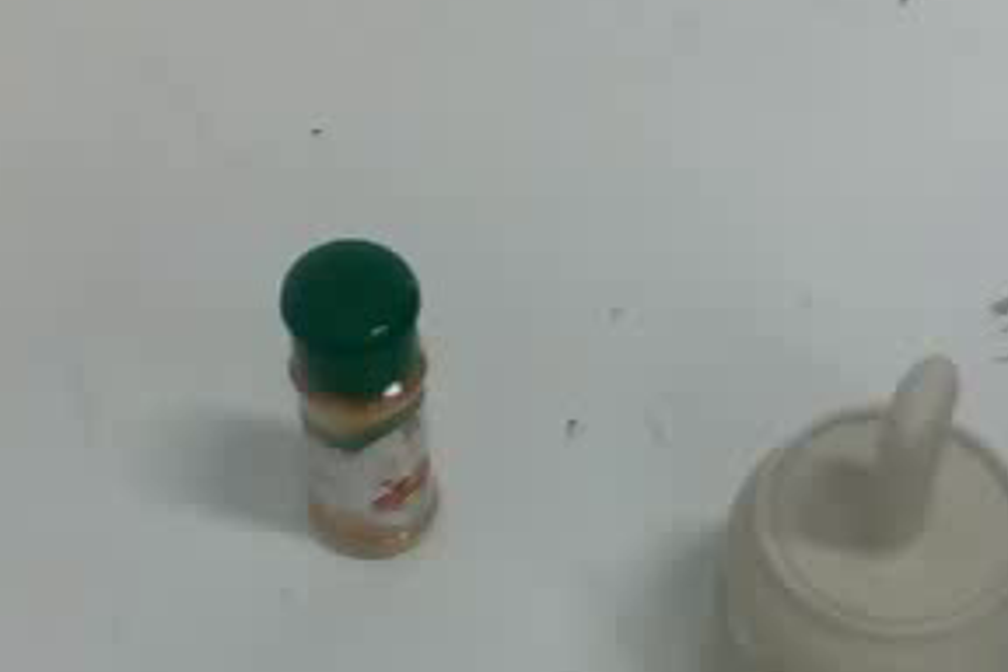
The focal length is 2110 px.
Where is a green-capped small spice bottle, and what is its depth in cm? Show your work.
Position in the image: (348, 295)
Endpoints: (304, 403), (422, 392)
Apparent span = √((422 - 304)² + (403 - 392)²) = 119 px
True span ≈ 3.1 cm
Distance from the camera = focal length · true span / apparent span = 2110 · 3.1 / 119 = 55.0 cm
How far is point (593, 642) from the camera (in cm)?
59.6
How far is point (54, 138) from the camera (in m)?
0.696
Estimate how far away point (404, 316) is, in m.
0.534
